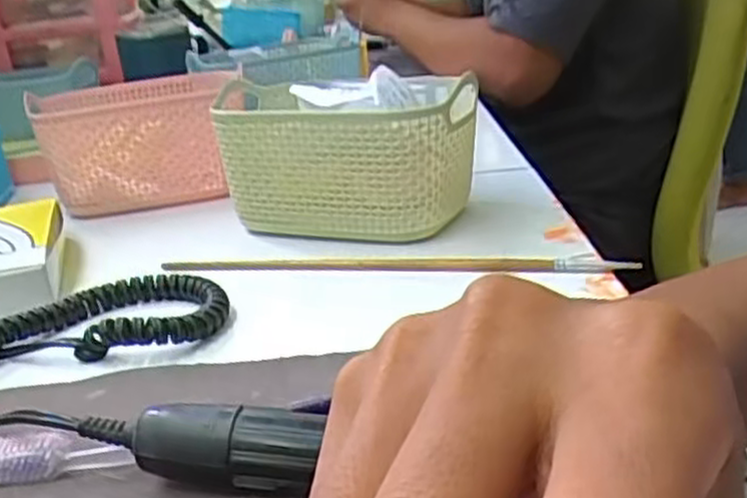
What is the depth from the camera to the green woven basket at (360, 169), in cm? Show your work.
Opposite edges: (220, 162), (474, 159)
Physical size across the view ≈ 17.0 cm
Size in the image = √((474 - 220)² + (162 - 159)²) = 254 px
Focal length ≈ 790 px
Depth = focal length · physical size / size in the image = 790 · 17.0 / 254 = 52.9 cm
